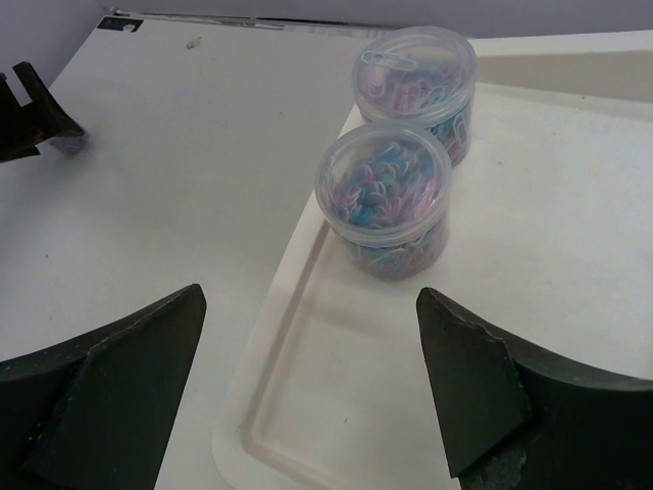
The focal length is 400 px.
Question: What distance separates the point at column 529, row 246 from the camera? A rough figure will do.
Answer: 20 cm

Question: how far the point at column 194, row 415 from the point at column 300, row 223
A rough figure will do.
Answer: 33 cm

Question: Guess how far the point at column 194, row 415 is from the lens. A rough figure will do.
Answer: 44 cm

